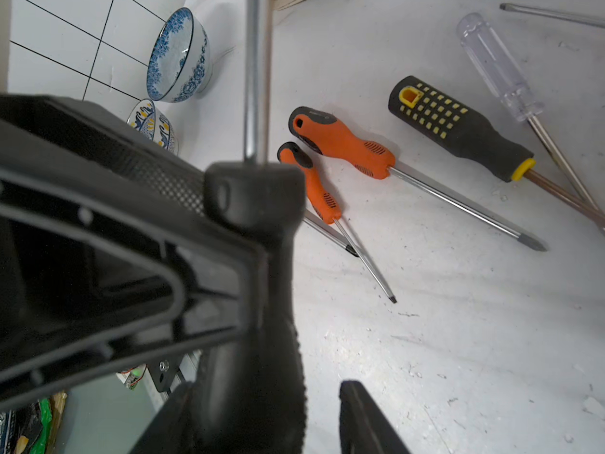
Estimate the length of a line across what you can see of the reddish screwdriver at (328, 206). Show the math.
Real size: about 15.4 cm
Endpoints: (283, 143), (396, 300)
Size in pixels = sqrt((396 - 283)^2 + (300 - 143)^2) = 193 px
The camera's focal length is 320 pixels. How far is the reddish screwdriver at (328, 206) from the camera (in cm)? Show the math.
Depth = focal length * real size / size in pixels = 320 * 15.4 / 193 = 25.5 cm
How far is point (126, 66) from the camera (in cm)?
60.0
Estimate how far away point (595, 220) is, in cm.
15.9
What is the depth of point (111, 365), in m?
0.06
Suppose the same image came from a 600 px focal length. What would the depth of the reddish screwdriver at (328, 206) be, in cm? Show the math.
Depth = focal length * real size / size in pixels = 600 * 15.4 / 193 = 47.9 cm
